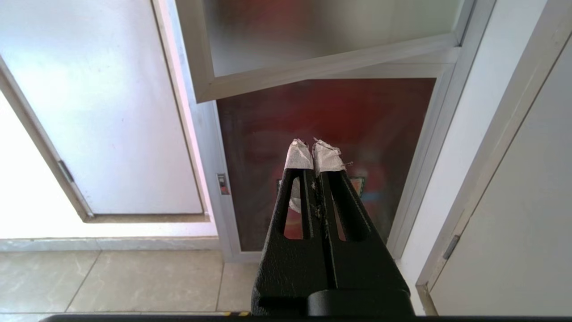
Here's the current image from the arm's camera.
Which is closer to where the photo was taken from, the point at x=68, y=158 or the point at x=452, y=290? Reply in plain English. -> Between the point at x=68, y=158 and the point at x=452, y=290, the one that comes first in depth is the point at x=452, y=290.
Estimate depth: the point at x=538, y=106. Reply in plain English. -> The depth of the point at x=538, y=106 is 54.1 centimeters.
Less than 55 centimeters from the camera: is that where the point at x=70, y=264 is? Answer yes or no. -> no
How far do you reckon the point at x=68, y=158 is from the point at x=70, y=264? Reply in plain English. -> The point at x=68, y=158 and the point at x=70, y=264 are 52.8 centimeters apart.
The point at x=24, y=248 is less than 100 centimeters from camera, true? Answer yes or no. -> no
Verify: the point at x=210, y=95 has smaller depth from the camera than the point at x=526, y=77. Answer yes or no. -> yes
